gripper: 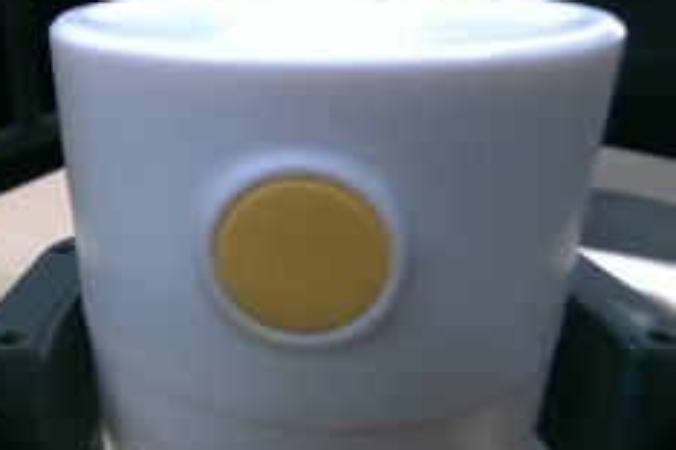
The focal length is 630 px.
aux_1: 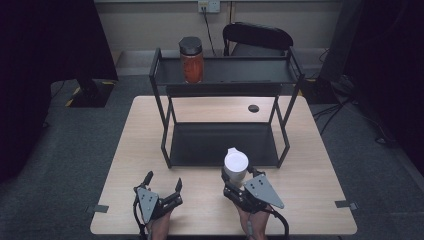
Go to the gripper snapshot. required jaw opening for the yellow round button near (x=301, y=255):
16 millimeters.
